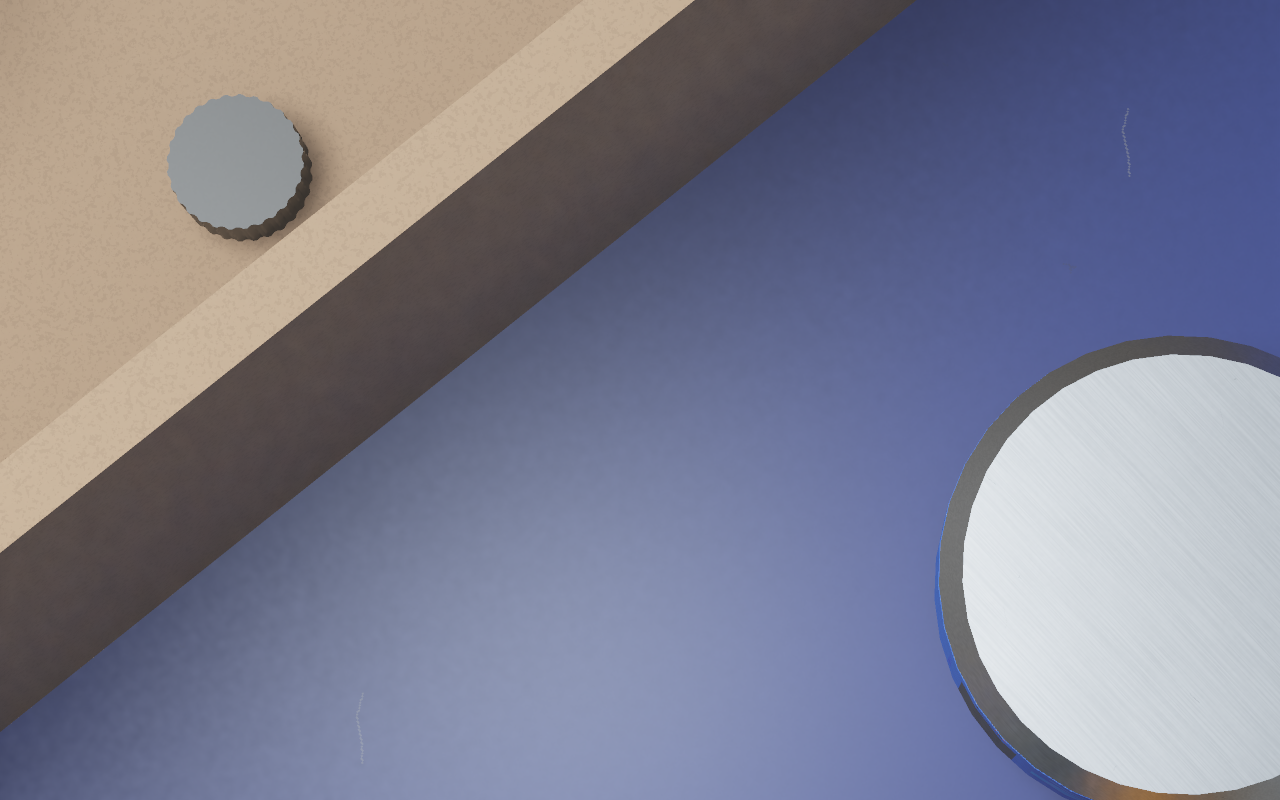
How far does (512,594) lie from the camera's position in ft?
2.283

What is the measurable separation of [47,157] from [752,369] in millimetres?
139

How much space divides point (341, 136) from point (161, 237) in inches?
1.52

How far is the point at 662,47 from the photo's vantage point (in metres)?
0.599

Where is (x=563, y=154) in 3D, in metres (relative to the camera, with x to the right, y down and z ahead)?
(-0.012, -0.040, 0.615)

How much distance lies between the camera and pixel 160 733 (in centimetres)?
69.5

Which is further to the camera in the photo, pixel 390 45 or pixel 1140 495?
pixel 390 45

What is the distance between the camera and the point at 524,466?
69.9 cm

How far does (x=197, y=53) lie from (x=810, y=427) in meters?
0.136

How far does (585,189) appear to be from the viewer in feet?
2.128

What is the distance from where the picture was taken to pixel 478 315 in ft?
2.219

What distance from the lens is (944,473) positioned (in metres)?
0.695

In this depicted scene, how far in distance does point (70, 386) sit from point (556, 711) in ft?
0.359

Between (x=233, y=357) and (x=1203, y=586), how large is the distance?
18.1 cm

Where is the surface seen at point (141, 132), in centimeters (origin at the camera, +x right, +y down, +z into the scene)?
(-9.4, -5.0, 70.9)

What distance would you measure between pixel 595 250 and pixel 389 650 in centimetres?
8.3

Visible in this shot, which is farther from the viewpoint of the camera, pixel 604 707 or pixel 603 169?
pixel 604 707

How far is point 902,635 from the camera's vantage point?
0.691m

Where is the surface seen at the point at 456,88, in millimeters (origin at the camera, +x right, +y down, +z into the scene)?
(-34, -59, 707)

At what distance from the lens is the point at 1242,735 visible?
0.651m
